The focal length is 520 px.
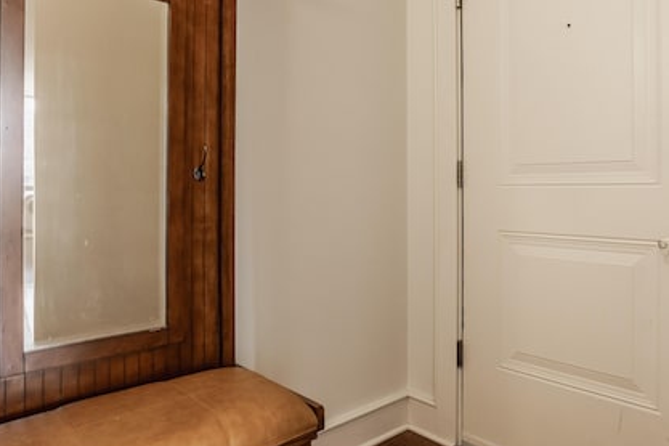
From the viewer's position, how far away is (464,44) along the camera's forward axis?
1.97m

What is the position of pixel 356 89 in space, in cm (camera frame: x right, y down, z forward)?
(9, -53, 200)

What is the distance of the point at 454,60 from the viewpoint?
199 cm

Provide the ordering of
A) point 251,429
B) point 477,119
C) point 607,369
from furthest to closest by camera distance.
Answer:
1. point 477,119
2. point 607,369
3. point 251,429

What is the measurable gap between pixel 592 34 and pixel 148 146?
1.40 m

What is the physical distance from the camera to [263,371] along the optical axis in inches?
70.8

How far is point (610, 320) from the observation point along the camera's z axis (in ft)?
5.34

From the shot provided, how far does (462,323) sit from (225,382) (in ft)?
3.44

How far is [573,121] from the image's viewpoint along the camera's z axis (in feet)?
5.43

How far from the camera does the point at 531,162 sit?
1.79 m

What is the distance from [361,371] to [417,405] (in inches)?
13.2

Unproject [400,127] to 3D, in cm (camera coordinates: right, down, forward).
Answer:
(28, -41, 217)

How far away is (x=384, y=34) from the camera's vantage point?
2.08 m

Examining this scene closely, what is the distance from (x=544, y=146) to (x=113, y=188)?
136 centimetres

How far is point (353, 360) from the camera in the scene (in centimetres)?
207

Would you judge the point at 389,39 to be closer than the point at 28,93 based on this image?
No

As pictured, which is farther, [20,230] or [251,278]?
[251,278]

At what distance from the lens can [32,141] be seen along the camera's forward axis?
1.26m

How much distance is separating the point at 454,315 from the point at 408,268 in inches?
11.6

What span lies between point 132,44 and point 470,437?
1.81 metres

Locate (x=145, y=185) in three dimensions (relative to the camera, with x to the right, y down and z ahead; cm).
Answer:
(-50, -10, 142)

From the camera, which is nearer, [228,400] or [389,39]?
[228,400]

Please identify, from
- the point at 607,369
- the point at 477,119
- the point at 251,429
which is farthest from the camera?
the point at 477,119
